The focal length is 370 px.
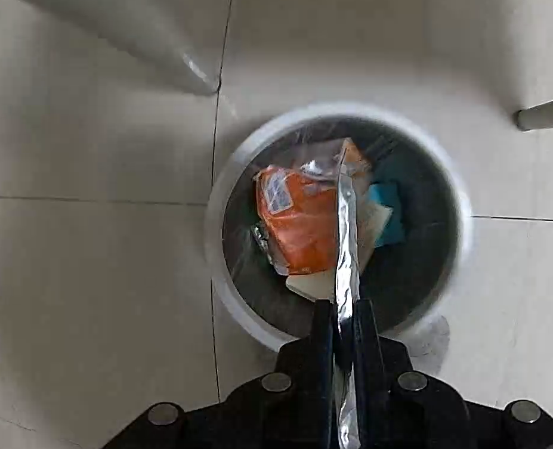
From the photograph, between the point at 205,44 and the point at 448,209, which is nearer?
the point at 448,209

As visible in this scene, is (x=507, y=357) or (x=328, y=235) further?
(x=507, y=357)

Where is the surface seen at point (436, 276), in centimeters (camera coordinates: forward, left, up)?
(33.2, -15.5, -5.2)

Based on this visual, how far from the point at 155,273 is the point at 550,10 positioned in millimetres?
934

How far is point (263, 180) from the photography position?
356mm

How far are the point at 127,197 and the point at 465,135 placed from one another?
1.920 feet

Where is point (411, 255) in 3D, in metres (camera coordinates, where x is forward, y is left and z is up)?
(0.385, -0.148, -0.035)

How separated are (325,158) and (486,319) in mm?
492

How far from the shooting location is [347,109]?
1.085 feet

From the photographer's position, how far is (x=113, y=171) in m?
0.585

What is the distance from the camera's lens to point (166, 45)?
0.316 m

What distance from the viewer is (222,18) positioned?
0.542 metres

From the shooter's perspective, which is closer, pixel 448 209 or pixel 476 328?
pixel 448 209

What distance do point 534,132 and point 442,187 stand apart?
417 mm

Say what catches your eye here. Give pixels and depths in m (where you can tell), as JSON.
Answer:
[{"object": "white-rimmed trash bin", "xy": [433, 247], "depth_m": 0.345}, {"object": "tile floor", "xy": [68, 227], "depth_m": 0.603}, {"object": "silver blister pack", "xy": [347, 263]}]

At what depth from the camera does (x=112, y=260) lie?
60.6cm

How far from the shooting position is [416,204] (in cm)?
36.9

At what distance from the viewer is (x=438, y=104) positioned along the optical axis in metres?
0.545
